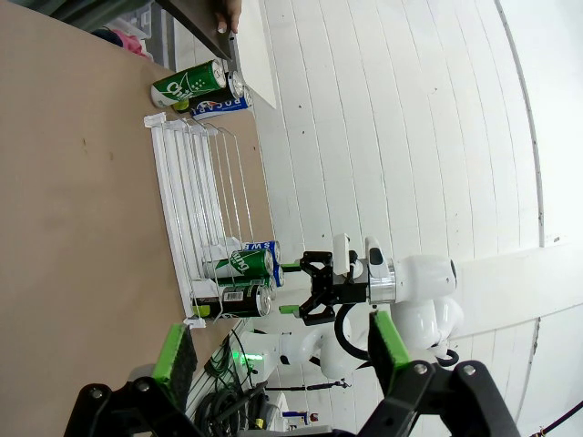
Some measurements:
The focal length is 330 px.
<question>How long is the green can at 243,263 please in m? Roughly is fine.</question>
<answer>0.14 m</answer>
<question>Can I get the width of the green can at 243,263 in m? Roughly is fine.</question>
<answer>0.05 m</answer>
